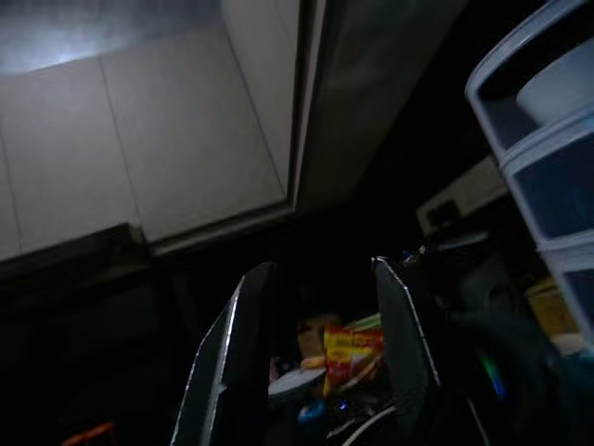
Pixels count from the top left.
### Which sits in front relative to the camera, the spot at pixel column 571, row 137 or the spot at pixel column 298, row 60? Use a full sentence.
Comparing the spot at pixel column 571, row 137 and the spot at pixel column 298, row 60, the smaller distance from the camera belongs to the spot at pixel column 571, row 137.

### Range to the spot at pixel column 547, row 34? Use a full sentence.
Along the camera's viewing axis, the spot at pixel column 547, row 34 is 34.4 cm out.

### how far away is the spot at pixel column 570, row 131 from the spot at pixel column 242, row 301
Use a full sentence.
The spot at pixel column 242, row 301 and the spot at pixel column 570, row 131 are 40.4 cm apart.

